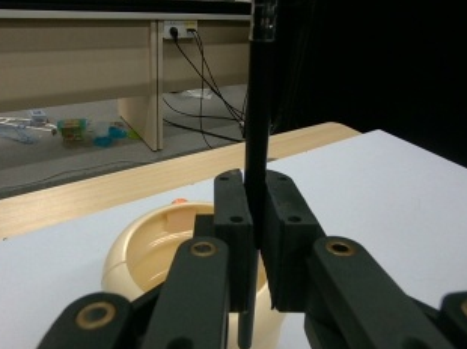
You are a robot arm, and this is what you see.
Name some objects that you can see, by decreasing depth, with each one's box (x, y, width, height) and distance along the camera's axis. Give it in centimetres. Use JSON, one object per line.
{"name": "blue plastic object", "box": [108, 126, 19, 12], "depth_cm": 193.6}
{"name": "blue plastic object", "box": [93, 137, 20, 10], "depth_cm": 187.1}
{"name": "green plastic container", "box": [57, 119, 30, 22], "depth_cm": 181.5}
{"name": "white power outlet", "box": [163, 21, 34, 18], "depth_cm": 153.0}

